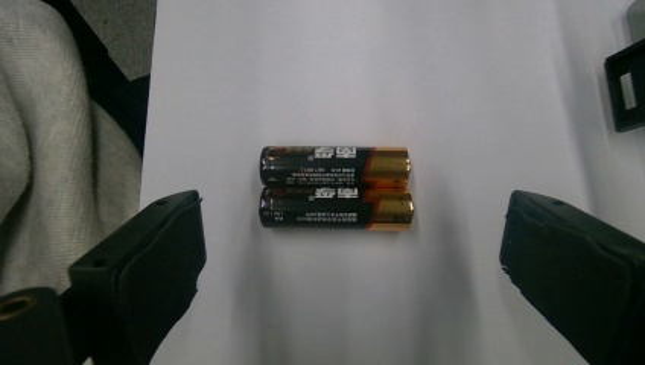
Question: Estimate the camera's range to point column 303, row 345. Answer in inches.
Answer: 4.4

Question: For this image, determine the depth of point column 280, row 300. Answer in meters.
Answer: 0.114

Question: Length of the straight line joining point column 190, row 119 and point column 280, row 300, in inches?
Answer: 3.0

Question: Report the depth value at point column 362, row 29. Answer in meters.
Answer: 0.132

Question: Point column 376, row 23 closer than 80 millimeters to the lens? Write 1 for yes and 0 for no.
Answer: 0

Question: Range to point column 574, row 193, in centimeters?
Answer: 11.5

